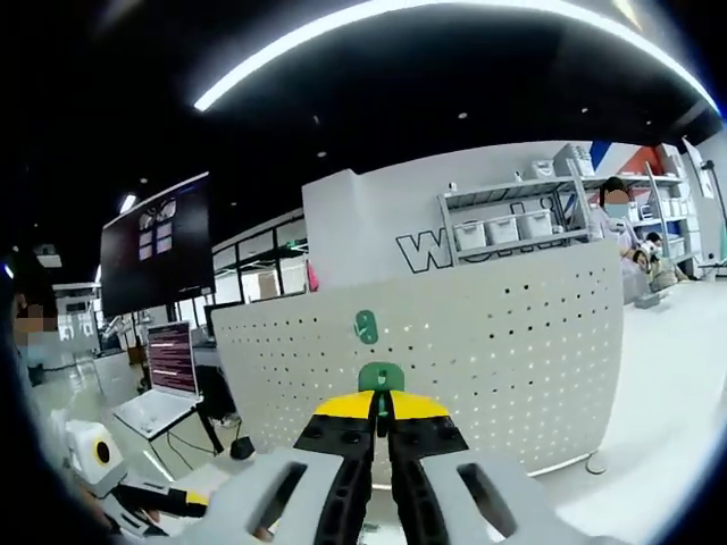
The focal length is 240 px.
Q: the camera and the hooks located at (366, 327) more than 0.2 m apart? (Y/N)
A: Y.
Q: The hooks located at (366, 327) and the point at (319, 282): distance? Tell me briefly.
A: It comes to 2.605 m.
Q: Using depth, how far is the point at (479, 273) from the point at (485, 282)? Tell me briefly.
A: Approximately 0.013 m.
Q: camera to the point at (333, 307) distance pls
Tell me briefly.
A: I'd estimate 0.319 m.
